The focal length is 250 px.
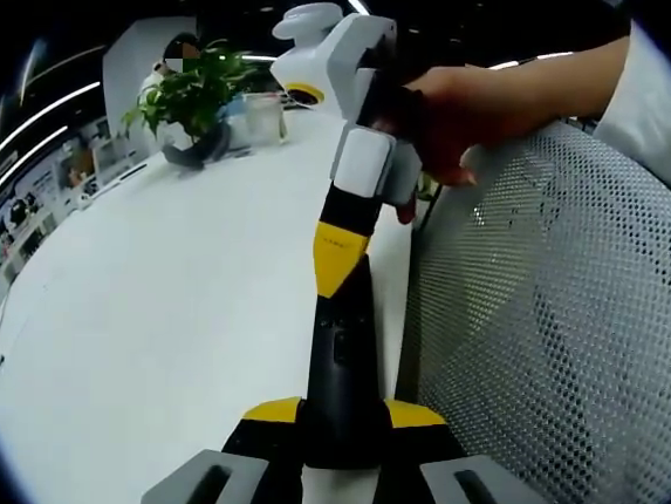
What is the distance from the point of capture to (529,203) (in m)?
0.099

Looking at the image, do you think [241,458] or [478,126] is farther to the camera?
[478,126]

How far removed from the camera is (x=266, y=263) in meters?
0.212

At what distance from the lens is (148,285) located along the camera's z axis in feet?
0.643

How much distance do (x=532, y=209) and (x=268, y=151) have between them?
1.719ft

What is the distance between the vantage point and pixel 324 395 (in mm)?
99

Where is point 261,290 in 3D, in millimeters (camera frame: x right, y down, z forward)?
(-58, 29, 187)

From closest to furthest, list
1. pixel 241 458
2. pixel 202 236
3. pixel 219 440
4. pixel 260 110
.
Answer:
pixel 241 458
pixel 219 440
pixel 202 236
pixel 260 110

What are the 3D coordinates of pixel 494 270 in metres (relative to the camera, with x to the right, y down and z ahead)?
(0.085, 0.008, 0.113)

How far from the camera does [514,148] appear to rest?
4.55 inches

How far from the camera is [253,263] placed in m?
0.212

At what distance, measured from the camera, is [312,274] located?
7.79 inches

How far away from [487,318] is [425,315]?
0.056 meters

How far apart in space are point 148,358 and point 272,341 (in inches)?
4.11

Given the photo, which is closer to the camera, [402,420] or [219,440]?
[402,420]

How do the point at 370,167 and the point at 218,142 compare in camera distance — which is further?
the point at 218,142

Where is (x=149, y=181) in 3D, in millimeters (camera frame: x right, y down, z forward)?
(-482, -196, 490)

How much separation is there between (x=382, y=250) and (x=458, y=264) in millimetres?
80

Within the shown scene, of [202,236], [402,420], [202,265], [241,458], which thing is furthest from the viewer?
[202,236]

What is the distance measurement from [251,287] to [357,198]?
11.9cm

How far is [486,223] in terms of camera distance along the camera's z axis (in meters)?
0.131

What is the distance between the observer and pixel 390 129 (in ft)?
0.340

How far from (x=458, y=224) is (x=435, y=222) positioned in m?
0.037
